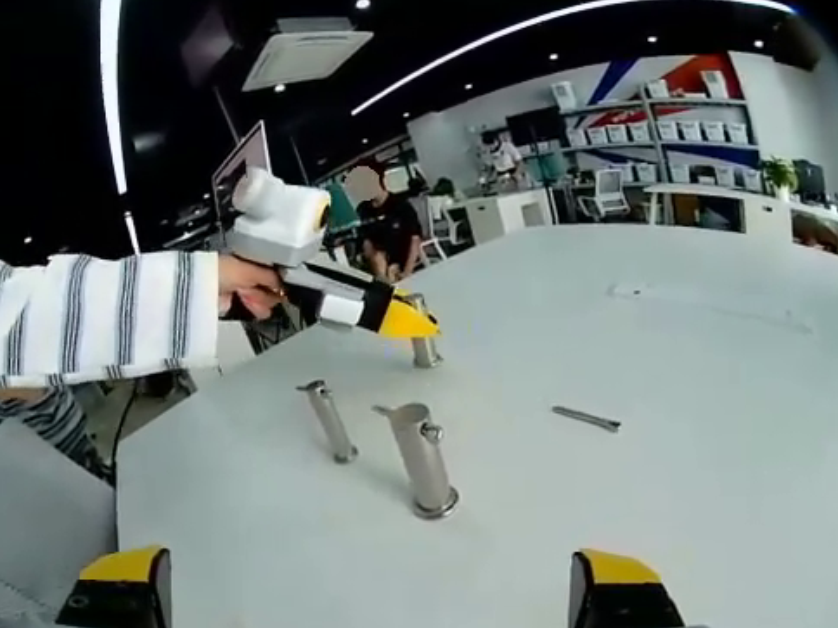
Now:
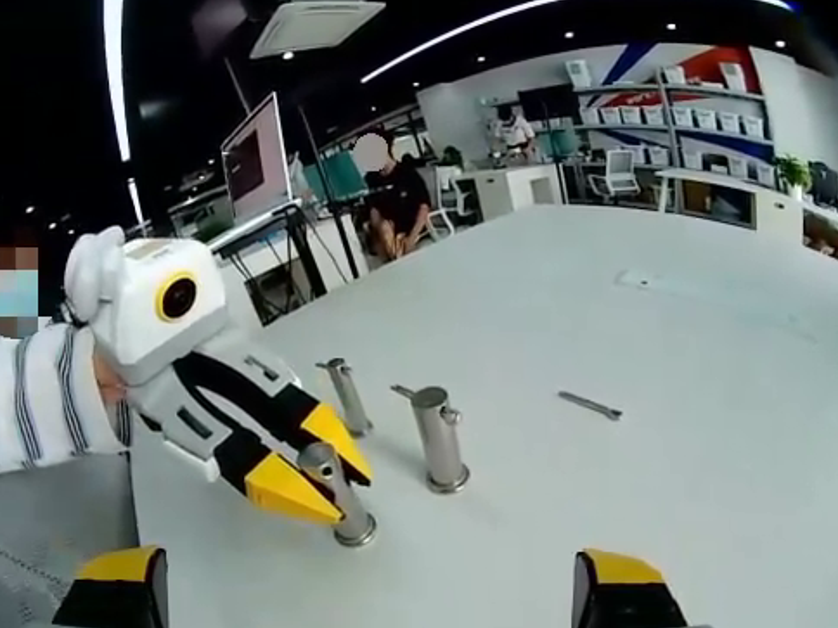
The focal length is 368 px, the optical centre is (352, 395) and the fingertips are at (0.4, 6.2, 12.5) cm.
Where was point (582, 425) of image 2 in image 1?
[576, 439]
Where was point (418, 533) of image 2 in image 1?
[405, 556]
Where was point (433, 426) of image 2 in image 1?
[415, 445]
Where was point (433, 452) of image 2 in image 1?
[418, 475]
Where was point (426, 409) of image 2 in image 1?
[407, 427]
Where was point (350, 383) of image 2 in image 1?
[331, 406]
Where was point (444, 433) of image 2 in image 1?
[427, 453]
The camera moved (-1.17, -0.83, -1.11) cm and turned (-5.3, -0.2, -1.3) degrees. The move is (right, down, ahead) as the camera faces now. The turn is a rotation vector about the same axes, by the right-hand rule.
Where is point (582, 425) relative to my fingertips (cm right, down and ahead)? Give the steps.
Same point in image 1: (576, 439)
Lens distortion: too large to triangulate
Depth ≈ 21.1 cm
Right of the camera ≈ 15.3 cm
Down from the camera ≈ 2.1 cm
Offset = (right, down, depth) − fingertips = (15.3, 2.1, 21.1) − (0.4, 6.2, 12.5) = (14.9, -4.1, 8.6) cm
If I closed now, would that point be between the fingertips? no
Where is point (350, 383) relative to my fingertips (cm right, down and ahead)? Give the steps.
Same point in image 1: (331, 406)
Lens distortion: small
Without the rotation = (331, 406) rotated by (5.3, 0.2, 1.3) degrees = (332, 371)
Disparity in x = 332 − 350 = -18 px
Pixels from centre = 332 − 352 = -20 px
Depth = (focal length × move right − pixels from centre × move ahead) ÷ disparity = (368 × (-1.17) − (-20) × (-1.11)) ÷ (-18) = (-430.56 − 22.2) ÷ (-18) = -452.76 ÷ (-18) = 25.2 cm
Right of the camera = (x − centre x) × depth ÷ focal length = (350 − 352) × 25.2 ÷ 368 = -0.1 cm
Down from the camera = (y − centre y) × depth ÷ focal length = (383 − 395) × 25.2 ÷ 368 = -0.8 cm
Offset = (right, down, depth) − fingertips = (-0.1, -0.8, 25.2) − (0.4, 6.2, 12.5) = (-0.5, -7.0, 12.7) cm
If I closed now, would that point be between the fingertips? no
